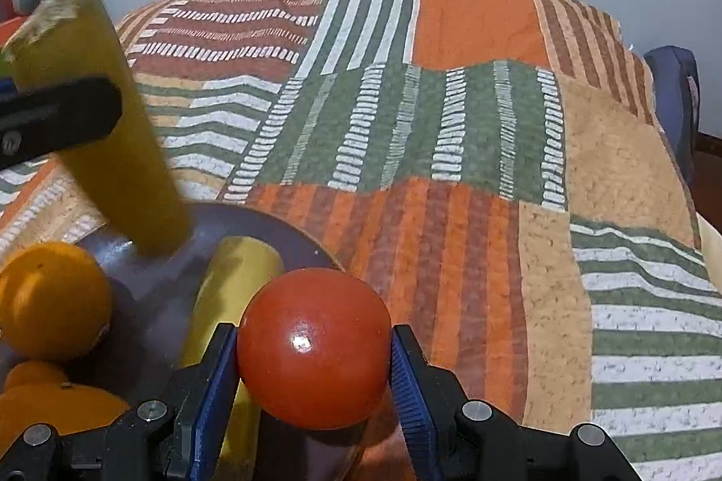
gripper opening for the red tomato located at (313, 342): 4 centimeters
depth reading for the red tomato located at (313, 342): 10 centimeters
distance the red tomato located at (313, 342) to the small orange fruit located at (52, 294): 13 centimeters
